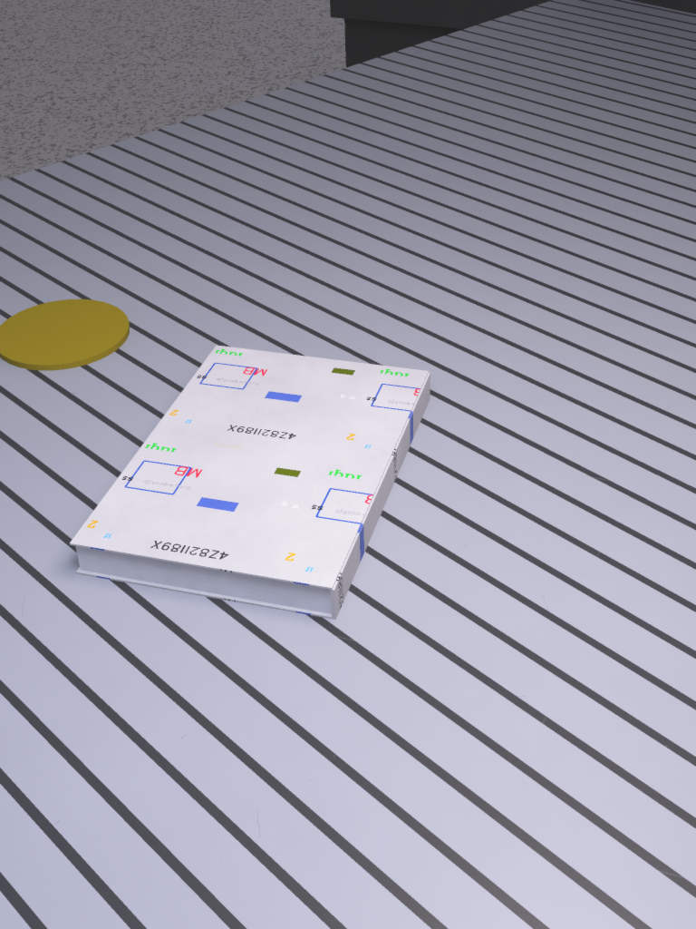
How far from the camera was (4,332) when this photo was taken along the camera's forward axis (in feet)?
2.517

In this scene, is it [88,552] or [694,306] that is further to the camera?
[694,306]

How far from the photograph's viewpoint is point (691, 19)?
129.6 centimetres

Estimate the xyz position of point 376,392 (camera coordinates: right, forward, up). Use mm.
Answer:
(16, 667, 40)

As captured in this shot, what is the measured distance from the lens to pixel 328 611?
1.795 feet

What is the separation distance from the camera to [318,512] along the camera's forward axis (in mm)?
580

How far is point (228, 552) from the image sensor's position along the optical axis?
1.828ft

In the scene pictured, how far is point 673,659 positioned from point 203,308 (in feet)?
1.341

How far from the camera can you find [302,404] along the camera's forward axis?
2.163 ft

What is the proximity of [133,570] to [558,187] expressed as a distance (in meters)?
0.530

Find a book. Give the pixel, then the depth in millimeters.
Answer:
[260, 481], 602 millimeters

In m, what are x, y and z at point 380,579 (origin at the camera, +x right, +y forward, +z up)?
(0.015, 0.568, -0.055)

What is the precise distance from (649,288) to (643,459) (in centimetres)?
19.9

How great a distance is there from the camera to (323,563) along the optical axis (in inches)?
21.60

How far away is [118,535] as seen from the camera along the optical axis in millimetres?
570

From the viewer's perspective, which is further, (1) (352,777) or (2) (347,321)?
(2) (347,321)

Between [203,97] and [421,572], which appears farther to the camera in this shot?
[203,97]

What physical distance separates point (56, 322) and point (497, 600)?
37.5cm
